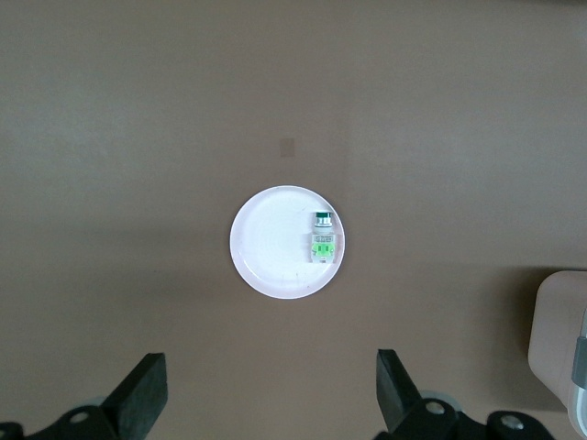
Q: Tell the distance of the fingers tips to the plate at (271,247). Tell me briefly.
A: The plate at (271,247) is 16.7 inches away.
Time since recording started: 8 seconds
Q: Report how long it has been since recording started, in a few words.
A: 8 seconds
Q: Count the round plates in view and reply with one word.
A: One
Q: left or right of the gripper, the point at (323,241)? Tell me briefly.
A: Right for the point at (323,241).
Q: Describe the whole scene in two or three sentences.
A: A round white plate sits on a plain grayish-brown surface, with a small clear vial that has a green cap and a green-marked label lying on its right side. Two dark gripper fingers show at the bottom edge. Part of a pale, rounded object is visible at the right edge.
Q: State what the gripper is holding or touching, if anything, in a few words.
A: Nothing; the gripper is empty.
